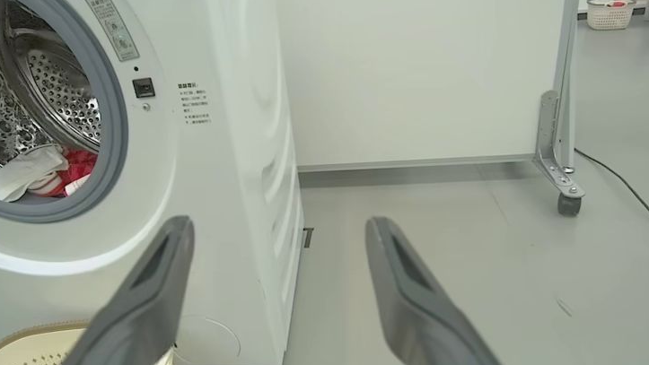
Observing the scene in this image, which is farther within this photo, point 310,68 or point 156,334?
point 310,68

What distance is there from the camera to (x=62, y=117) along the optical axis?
669 mm

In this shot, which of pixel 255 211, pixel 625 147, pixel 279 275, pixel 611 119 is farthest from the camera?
pixel 611 119

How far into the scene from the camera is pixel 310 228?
945mm

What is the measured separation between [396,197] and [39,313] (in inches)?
29.51

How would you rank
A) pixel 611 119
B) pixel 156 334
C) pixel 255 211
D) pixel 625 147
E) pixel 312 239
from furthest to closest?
pixel 611 119 → pixel 625 147 → pixel 312 239 → pixel 255 211 → pixel 156 334

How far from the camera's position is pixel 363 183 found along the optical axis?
1.112 m

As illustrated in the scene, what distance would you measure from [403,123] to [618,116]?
2.438ft

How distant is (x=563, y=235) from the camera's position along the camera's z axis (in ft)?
2.841

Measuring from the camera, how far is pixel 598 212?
0.928m

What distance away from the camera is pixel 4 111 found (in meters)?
0.578

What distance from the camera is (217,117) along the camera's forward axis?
0.419 meters

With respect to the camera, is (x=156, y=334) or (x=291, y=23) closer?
(x=156, y=334)

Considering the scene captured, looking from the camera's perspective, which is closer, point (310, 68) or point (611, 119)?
point (310, 68)

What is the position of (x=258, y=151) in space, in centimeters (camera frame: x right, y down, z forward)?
(-8.0, -3.8, 54.1)

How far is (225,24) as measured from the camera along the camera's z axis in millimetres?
421

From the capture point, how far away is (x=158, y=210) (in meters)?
0.480

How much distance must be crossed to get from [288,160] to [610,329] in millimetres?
529

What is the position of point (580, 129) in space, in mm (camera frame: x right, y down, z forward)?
(686, -142, 1290)

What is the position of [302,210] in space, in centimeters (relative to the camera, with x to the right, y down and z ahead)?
(-4.9, 6.4, 101.6)

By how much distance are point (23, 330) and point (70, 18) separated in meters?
0.404

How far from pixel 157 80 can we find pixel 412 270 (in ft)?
1.284

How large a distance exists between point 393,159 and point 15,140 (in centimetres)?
76.5
